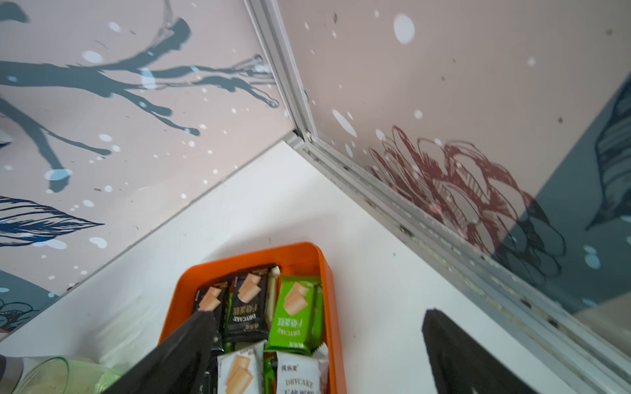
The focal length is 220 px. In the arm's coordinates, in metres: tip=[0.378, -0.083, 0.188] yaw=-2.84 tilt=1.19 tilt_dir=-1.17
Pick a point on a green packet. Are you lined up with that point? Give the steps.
Green packet: pixel (290, 333)
Where the gripper would land, going straight down: (358, 367)
Offset right in the image ~ -0.066 m
Offset up in the image ~ 0.025 m
Image right, in the arm's axes = (cos(yaw), sin(yaw)) = (cos(-2.84), sin(-2.84)) = (-0.955, -0.297)
Image up, in the arm's axes = (-sin(yaw), cos(yaw)) = (0.297, -0.955)
Move = offset right * image right + offset up * image up = -0.066 * (-0.955, -0.297) + 0.025 * (0.297, -0.955) = (0.070, -0.004) m
Goal = tip + move = (0.378, -0.083) + (0.070, -0.004) = (0.448, -0.087) m
Distance to move = sqrt(0.070**2 + (-0.004)**2) = 0.070 m
Lined up (within 0.02 m)? 0.070 >= 0.02, so no
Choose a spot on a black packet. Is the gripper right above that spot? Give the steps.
Black packet: pixel (246, 327)
Where the gripper would land, going straight down: (358, 367)
Offset right in the image ~ -0.116 m
Offset up in the image ~ 0.032 m
Image right, in the arm's axes = (cos(yaw), sin(yaw)) = (cos(-2.84), sin(-2.84)) = (-0.955, -0.297)
Image up, in the arm's axes = (-sin(yaw), cos(yaw)) = (0.297, -0.955)
Move = offset right * image right + offset up * image up = -0.116 * (-0.955, -0.297) + 0.032 * (0.297, -0.955) = (0.120, 0.004) m
Goal = tip + move = (0.378, -0.083) + (0.120, 0.004) = (0.498, -0.079) m
Distance to move = sqrt(0.120**2 + 0.004**2) = 0.120 m
Lined up (within 0.02 m)? 0.120 >= 0.02, so no
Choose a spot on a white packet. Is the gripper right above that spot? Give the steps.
White packet: pixel (240, 365)
Where the gripper would land, going straight down: (358, 367)
Offset right in the image ~ -0.117 m
Offset up in the image ~ 0.000 m
Image right, in the arm's axes = (cos(yaw), sin(yaw)) = (cos(-2.84), sin(-2.84)) = (-0.955, -0.297)
Image up, in the arm's axes = (-sin(yaw), cos(yaw)) = (0.297, -0.955)
Move = offset right * image right + offset up * image up = -0.117 * (-0.955, -0.297) + 0.000 * (0.297, -0.955) = (0.112, 0.035) m
Goal = tip + move = (0.378, -0.083) + (0.112, 0.035) = (0.490, -0.048) m
Distance to move = sqrt(0.112**2 + 0.035**2) = 0.117 m
Lined up (within 0.02 m)? 0.117 >= 0.02, so no
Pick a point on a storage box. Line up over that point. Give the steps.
Storage box: pixel (299, 259)
Where the gripper would land, going straight down: (358, 367)
Offset right in the image ~ -0.060 m
Offset up in the image ~ 0.103 m
Image right, in the arm's axes = (cos(yaw), sin(yaw)) = (cos(-2.84), sin(-2.84)) = (-0.955, -0.297)
Image up, in the arm's axes = (-sin(yaw), cos(yaw)) = (0.297, -0.955)
Move = offset right * image right + offset up * image up = -0.060 * (-0.955, -0.297) + 0.103 * (0.297, -0.955) = (0.088, -0.081) m
Goal = tip + move = (0.378, -0.083) + (0.088, -0.081) = (0.466, -0.164) m
Distance to move = sqrt(0.088**2 + (-0.081)**2) = 0.120 m
Lined up before the move (within 0.02 m)? 0.120 >= 0.02, so no
